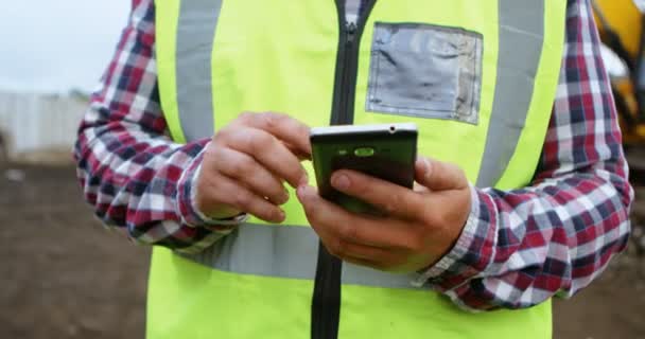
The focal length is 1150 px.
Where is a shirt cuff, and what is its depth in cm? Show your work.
Pixel: (467, 248)
Edge pixels: (439, 289), (493, 201)
Size in pixels = √((493 - 439)² + (289 - 201)²) = 103 px
Real size ≈ 7.9 cm
Distance from the camera = focal length · real size / size in pixels = 1150 · 7.9 / 103 = 88.2 cm
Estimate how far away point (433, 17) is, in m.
0.99
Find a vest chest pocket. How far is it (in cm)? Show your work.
Pixel: (425, 72)
Edge pixels: (370, 63), (481, 81)
Size in pixels = √((481 - 370)² + (81 - 63)²) = 112 px
Real size ≈ 9.5 cm
Distance from the camera = focal length · real size / size in pixels = 1150 · 9.5 / 112 = 97.5 cm
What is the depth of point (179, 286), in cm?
102.4
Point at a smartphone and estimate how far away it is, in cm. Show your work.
Pixel: (364, 157)
Edge pixels: (313, 164), (416, 148)
Size in pixels = √((416 - 313)² + (164 - 148)²) = 104 px
Real size ≈ 7.0 cm
Distance from the camera = focal length · real size / size in pixels = 1150 · 7.0 / 104 = 77.4 cm
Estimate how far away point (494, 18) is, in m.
1.00
